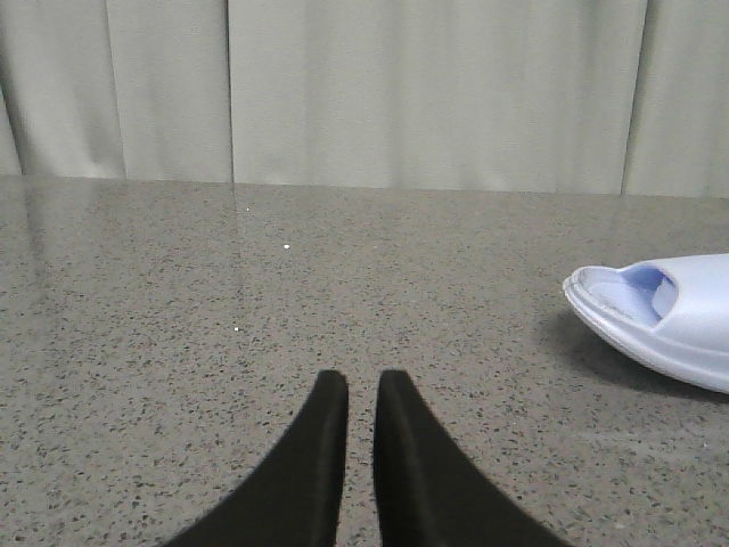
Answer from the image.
depth of the point at <354, 253>: 17.9 inches
straight-line distance the point at <604, 51> to the point at <324, 236>: 14.0 inches
the point at <597, 340> z distance from camera: 13.1 inches
distance from camera to the point at <237, 429>: 9.9 inches
measured distance the point at <237, 429> to the point at <597, 340>: 8.4 inches
the point at <324, 236> distance to camera: 19.2 inches
depth of the point at <560, 109>: 23.9 inches
the point at <41, 25> distance from viewpoint: 21.5 inches
